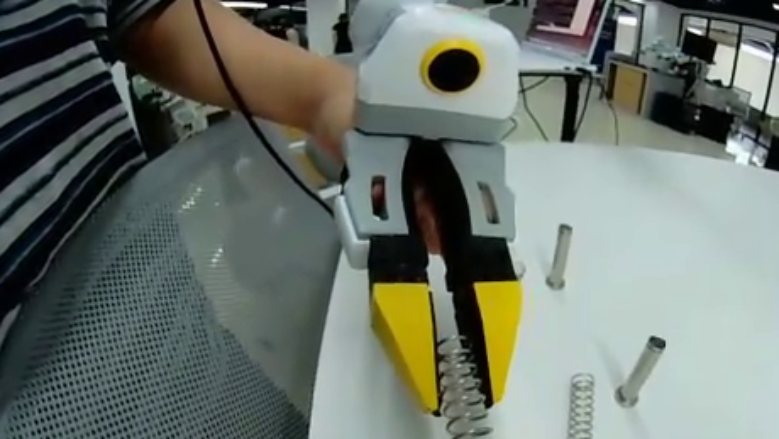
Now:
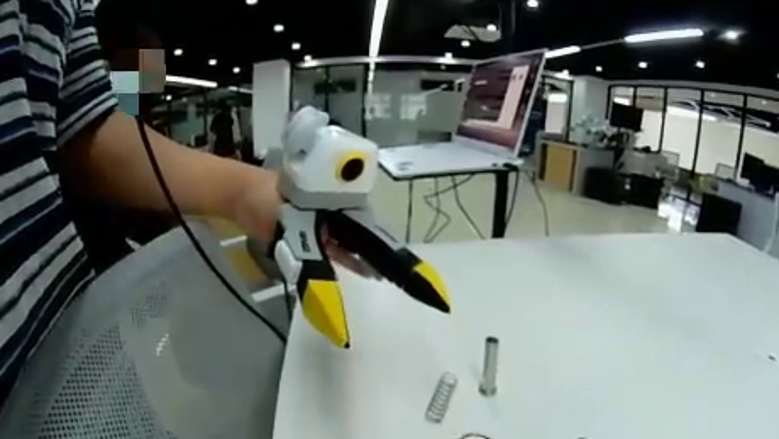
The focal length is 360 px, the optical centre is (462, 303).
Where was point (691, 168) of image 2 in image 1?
[762, 109]
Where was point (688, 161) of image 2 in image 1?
[759, 102]
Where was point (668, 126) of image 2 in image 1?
[740, 63]
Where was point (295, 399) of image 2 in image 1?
[353, 284]
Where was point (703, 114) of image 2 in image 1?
[777, 57]
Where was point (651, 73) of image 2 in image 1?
[725, 8]
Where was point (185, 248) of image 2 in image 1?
[244, 134]
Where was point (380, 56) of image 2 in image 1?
out of view
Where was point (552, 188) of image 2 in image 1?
[621, 109]
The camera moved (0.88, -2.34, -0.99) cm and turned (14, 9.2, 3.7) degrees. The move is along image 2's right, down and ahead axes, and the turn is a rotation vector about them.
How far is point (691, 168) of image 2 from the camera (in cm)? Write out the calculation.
In image 1: (762, 109)
Lens distortion: too large to triangulate
Depth by eye ≈ 451.8 cm
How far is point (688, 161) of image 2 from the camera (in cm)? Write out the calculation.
In image 1: (759, 102)
Lens distortion: too large to triangulate
Depth by eye ≈ 454.8 cm
